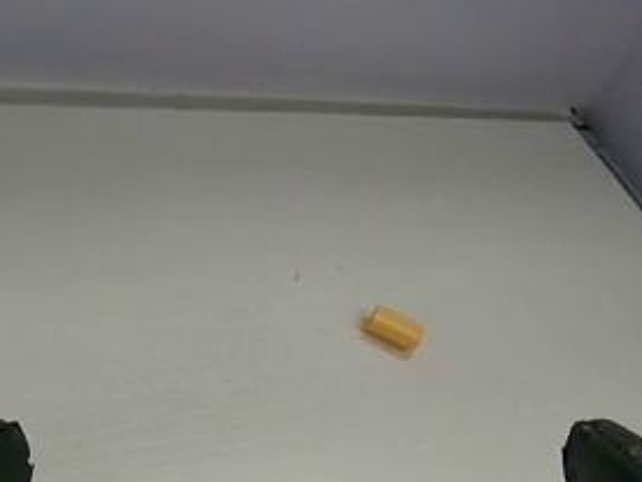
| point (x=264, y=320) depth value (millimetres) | 644 |
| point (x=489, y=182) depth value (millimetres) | 891 |
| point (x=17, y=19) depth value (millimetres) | 717 |
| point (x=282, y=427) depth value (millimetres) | 582 |
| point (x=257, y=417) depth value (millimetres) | 580 |
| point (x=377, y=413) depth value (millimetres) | 622 |
